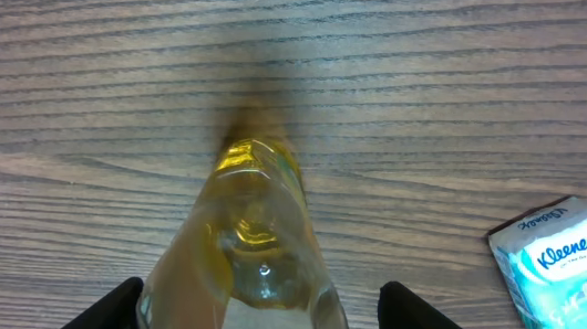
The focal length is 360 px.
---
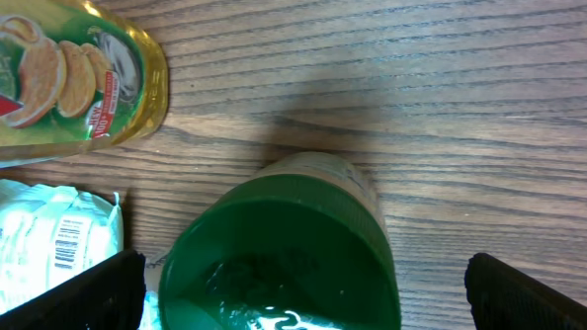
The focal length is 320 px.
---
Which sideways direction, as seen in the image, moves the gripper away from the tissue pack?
right
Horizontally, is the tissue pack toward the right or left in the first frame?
right
